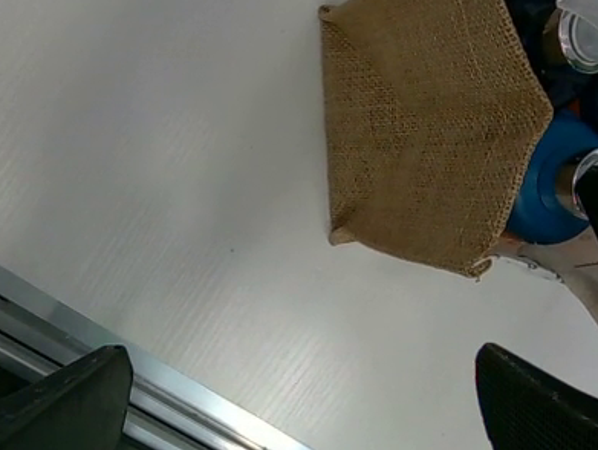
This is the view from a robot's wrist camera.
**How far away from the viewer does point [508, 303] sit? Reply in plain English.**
Estimated at 416 millimeters.

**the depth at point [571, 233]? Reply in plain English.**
Roughly 252 millimeters from the viewpoint.

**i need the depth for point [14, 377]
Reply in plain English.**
Around 333 millimeters.

